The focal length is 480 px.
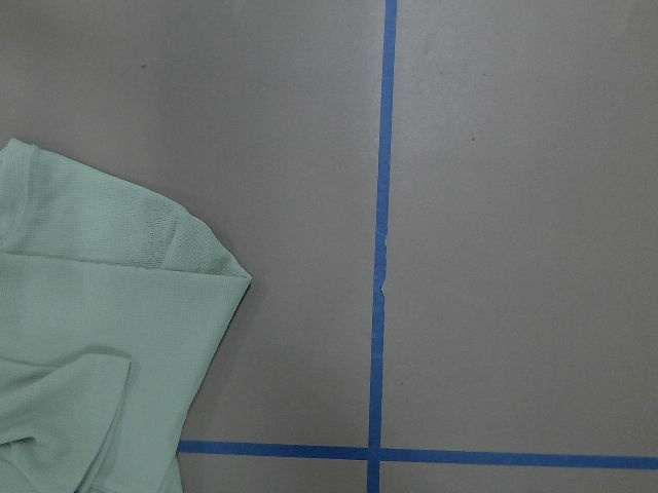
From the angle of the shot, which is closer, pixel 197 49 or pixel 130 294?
pixel 130 294

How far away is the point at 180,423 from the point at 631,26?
0.51 m

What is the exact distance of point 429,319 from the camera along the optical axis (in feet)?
1.29

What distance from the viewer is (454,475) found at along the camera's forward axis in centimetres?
38.1

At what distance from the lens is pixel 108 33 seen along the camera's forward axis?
0.42m

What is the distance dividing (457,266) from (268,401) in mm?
191

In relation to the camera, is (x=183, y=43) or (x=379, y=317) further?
(x=183, y=43)

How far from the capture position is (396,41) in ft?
1.37

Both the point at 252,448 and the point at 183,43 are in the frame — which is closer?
the point at 252,448

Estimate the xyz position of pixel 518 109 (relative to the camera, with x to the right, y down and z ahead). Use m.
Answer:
(0.163, -0.117, 0.411)

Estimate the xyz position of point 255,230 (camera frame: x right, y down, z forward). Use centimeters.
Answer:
(-6.4, -1.2, 40.4)

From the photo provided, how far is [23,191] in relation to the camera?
40.6 centimetres

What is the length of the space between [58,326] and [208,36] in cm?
28.0

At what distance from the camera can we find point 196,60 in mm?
420

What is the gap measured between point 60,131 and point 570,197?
44.3 cm

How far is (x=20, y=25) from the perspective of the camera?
1.395 ft

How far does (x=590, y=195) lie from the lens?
1.319 feet

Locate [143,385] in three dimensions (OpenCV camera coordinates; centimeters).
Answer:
(-15.1, 11.4, 38.4)

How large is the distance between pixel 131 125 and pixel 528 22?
361 mm

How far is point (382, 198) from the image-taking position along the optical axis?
40.5 cm

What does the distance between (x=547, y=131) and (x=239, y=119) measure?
266mm
